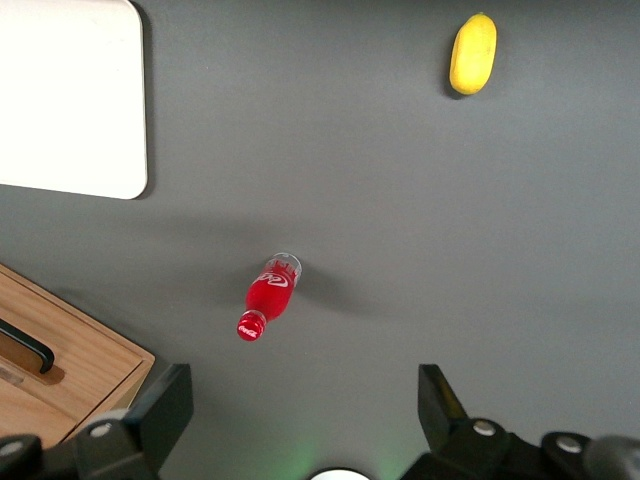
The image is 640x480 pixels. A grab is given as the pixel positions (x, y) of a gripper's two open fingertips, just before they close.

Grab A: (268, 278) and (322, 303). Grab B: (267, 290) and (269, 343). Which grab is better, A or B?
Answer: B

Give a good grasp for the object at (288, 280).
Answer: [[231, 300], [284, 324]]

